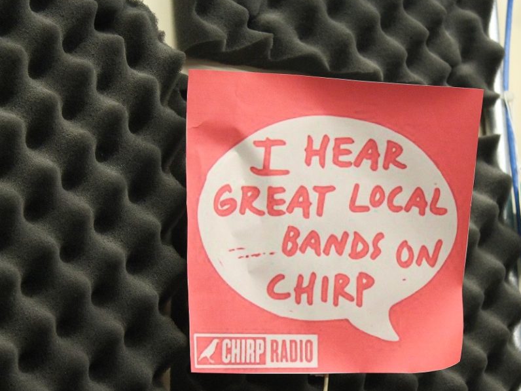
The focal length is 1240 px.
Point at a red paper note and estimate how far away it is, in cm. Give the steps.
Position in the image: (326, 223)
Endpoints: (315, 371), (336, 81)
Apparent size = √((336 − 315)² + (371 − 81)²) = 291 px
True size ≈ 20.5 cm
Depth = focal length × true size ÷ apparent size = 1240 × 20.5 ÷ 291 = 87.4 cm
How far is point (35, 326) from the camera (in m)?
0.796
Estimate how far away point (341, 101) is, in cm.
89.1
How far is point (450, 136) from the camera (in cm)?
91.4
